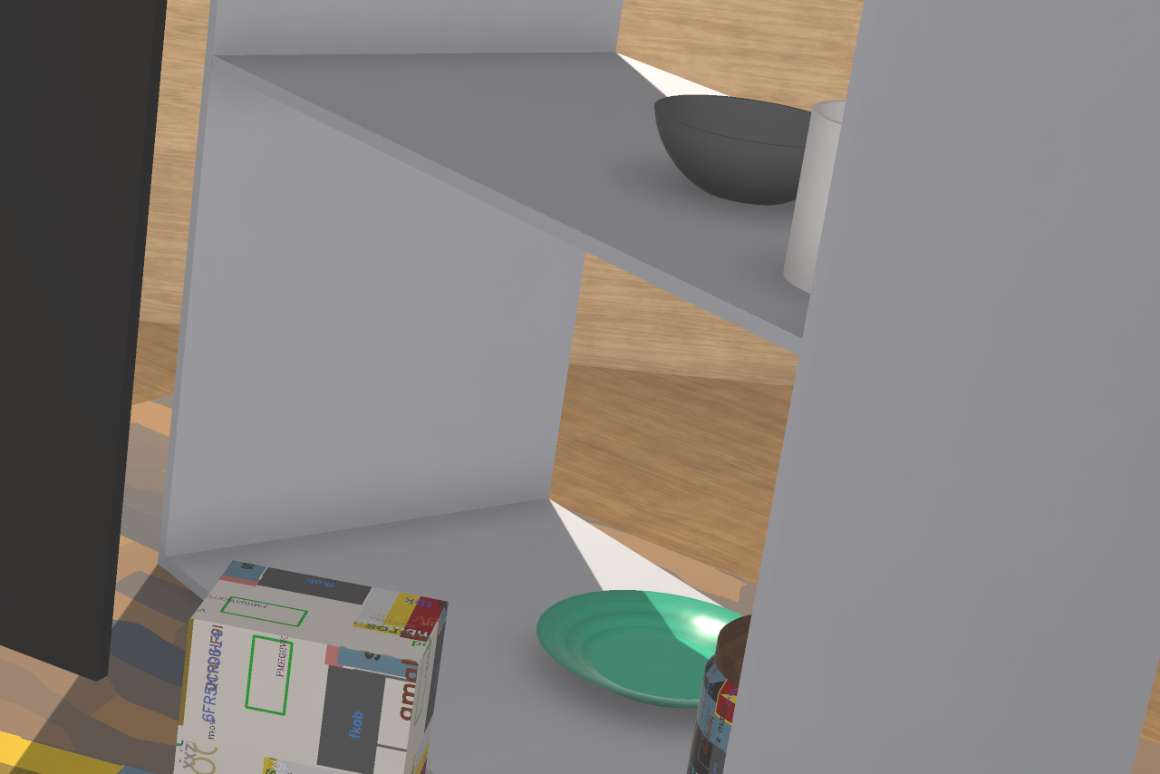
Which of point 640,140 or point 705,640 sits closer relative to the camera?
point 640,140

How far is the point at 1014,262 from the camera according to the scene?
106.0 centimetres

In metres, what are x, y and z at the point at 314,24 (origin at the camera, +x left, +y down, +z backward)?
(0.155, -0.212, -1.397)

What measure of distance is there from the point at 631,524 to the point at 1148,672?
2.523m

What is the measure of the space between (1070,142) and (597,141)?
0.318 m

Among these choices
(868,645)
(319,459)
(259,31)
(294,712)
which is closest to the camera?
(294,712)

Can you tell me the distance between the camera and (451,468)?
1.581m

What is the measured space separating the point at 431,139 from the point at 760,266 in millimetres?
227

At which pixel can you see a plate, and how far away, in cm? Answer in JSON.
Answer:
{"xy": [636, 643], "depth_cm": 143.3}

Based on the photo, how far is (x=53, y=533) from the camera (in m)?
1.062

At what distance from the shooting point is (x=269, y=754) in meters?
1.020

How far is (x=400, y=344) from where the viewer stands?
1519 mm

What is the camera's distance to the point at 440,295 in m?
1.525

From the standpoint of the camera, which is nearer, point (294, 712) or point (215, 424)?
point (294, 712)

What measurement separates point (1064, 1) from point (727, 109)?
27.9 cm

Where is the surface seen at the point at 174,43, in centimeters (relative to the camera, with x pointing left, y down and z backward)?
(71.1, -60.3, -418.1)

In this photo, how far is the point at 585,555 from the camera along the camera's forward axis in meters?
1.560

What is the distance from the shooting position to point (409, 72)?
54.93 inches
